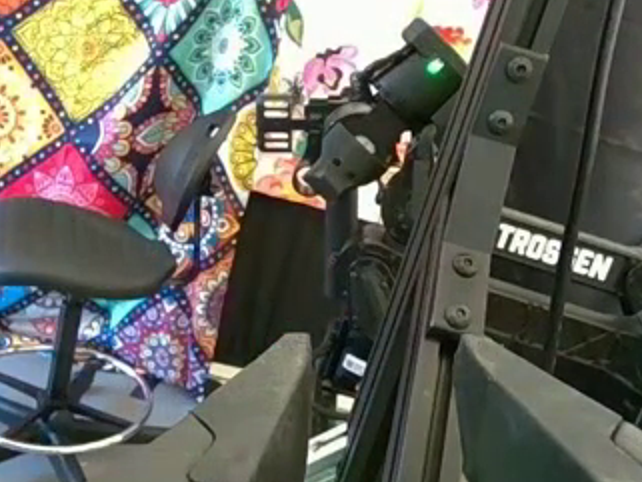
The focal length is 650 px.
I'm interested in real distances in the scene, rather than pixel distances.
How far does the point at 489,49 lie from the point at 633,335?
1.145 ft

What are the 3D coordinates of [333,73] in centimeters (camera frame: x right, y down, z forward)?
(3.5, -48.6, 187.1)

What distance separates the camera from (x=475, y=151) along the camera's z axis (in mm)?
238

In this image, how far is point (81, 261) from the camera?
1.394 metres

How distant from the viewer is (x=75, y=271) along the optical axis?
134.3cm

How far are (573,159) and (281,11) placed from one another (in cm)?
103.1

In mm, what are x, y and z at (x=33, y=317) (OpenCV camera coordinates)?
(-922, 243, 2066)

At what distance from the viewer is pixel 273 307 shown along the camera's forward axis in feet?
6.934

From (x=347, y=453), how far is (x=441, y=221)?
0.402 ft

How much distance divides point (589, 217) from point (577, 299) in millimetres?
1748

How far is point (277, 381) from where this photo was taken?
82 millimetres

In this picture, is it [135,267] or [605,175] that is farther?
[605,175]

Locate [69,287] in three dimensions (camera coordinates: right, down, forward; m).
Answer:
(-0.507, 0.092, 1.300)

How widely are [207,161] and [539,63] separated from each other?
1.325 m

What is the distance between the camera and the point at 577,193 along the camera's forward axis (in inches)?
10.93

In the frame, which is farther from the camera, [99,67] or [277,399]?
[99,67]

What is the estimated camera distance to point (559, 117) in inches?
79.86

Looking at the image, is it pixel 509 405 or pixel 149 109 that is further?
pixel 149 109

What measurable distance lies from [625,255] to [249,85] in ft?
4.794

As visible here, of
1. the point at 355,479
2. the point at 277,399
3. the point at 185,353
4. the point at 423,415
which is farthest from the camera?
the point at 185,353

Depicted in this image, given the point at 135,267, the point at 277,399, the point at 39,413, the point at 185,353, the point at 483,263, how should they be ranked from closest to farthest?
the point at 277,399
the point at 483,263
the point at 135,267
the point at 39,413
the point at 185,353

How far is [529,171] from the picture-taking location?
2084 millimetres

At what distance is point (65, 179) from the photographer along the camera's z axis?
1914 millimetres
